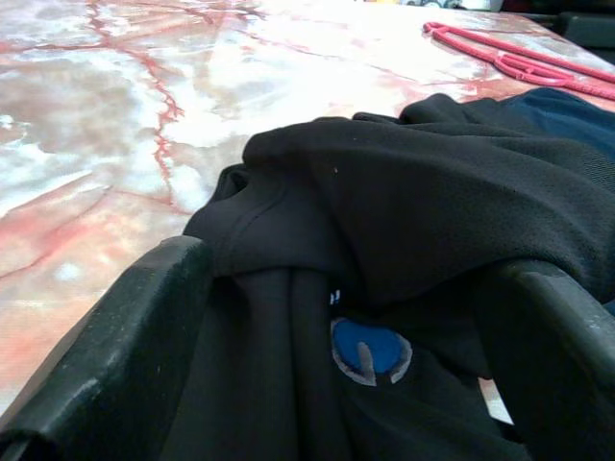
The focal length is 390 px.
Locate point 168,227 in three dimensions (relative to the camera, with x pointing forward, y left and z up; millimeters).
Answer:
(205, 74, 1)

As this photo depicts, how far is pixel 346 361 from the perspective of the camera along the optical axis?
142 mm

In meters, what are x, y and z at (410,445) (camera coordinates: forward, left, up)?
(0.109, -0.028, -0.060)

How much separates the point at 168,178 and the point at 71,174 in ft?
0.187

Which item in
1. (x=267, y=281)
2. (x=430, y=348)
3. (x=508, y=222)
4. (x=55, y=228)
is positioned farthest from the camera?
(x=55, y=228)

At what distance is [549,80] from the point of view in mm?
433

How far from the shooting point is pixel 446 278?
9.2 centimetres

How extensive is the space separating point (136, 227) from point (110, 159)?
0.072 metres

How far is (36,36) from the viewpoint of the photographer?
421 millimetres

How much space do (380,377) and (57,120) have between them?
0.285m

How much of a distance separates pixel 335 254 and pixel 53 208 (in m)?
0.169

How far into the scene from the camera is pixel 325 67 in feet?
1.368

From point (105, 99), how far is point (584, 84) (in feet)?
1.600

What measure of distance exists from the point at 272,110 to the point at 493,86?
24.9cm

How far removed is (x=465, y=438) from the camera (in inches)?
4.40

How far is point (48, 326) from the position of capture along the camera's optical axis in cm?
15.7

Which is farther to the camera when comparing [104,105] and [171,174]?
[104,105]

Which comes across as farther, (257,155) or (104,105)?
(104,105)

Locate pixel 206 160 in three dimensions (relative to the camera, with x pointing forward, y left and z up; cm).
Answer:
(25.6, 6.8, 4.4)

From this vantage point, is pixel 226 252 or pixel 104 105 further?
pixel 104 105

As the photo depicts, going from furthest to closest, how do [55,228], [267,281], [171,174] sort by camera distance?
1. [171,174]
2. [55,228]
3. [267,281]

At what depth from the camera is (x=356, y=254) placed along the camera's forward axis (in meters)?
0.123

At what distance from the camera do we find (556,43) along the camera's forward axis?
1.895 feet
